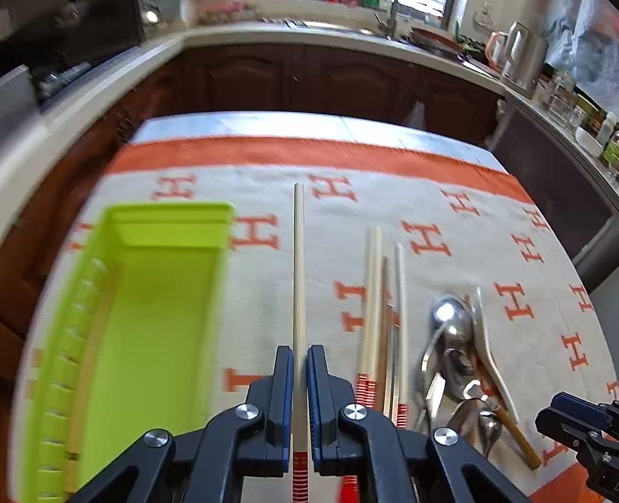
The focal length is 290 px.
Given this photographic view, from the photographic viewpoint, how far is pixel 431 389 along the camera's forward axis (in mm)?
178

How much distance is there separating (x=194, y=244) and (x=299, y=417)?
0.177 metres

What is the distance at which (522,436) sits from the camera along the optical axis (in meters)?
0.148

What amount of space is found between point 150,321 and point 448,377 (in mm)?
225

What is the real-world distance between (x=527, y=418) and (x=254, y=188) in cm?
35.0

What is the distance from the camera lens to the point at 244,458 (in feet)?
0.188

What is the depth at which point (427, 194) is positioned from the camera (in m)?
0.340

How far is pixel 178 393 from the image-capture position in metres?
0.160

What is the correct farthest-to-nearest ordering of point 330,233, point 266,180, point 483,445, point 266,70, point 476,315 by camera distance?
point 266,70, point 266,180, point 330,233, point 476,315, point 483,445

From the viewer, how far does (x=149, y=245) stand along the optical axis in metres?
0.232

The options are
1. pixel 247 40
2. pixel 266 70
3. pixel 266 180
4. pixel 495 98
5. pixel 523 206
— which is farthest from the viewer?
pixel 495 98

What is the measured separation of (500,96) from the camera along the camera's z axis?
2.618 ft

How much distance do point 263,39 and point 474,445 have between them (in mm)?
933

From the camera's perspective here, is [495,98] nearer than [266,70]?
No

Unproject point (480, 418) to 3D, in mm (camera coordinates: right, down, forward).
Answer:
(134, 123, 168)

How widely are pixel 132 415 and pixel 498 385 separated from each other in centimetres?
27.6

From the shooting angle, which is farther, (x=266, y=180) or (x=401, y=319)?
(x=266, y=180)

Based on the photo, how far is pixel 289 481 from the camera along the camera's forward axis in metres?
0.136

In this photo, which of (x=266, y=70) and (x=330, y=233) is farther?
(x=266, y=70)

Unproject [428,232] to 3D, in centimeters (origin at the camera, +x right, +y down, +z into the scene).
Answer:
(12.7, -2.2, 29.4)

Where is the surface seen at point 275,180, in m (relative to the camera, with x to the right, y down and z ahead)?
(-0.037, -0.080, 0.316)

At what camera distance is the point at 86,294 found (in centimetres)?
16.9

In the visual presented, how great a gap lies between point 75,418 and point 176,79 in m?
0.839
